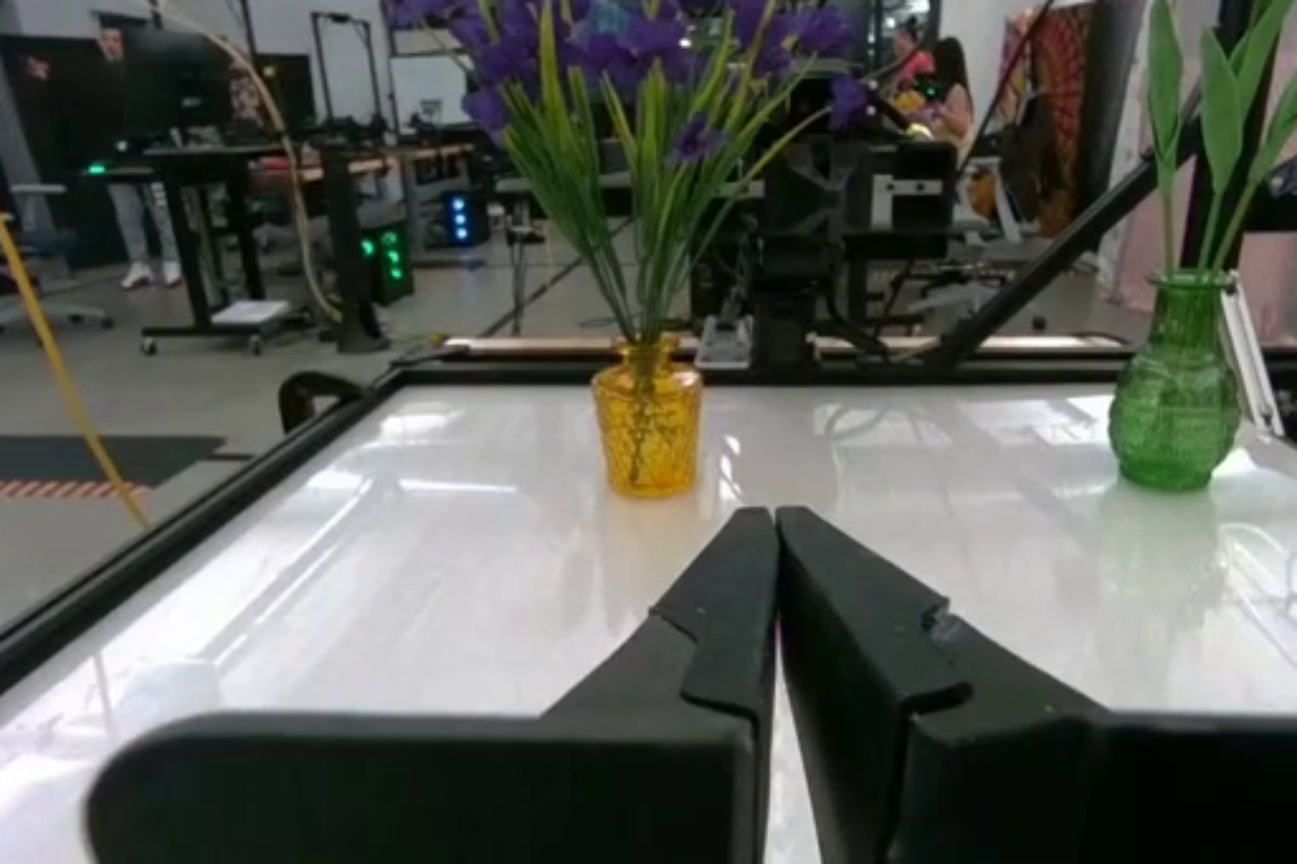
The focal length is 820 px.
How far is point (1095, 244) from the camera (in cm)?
69.9
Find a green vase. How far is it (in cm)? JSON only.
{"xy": [1174, 416], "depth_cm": 50.6}
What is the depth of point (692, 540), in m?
0.492
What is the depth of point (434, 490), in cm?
56.7
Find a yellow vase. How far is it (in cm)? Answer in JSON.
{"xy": [649, 391], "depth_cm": 52.4}
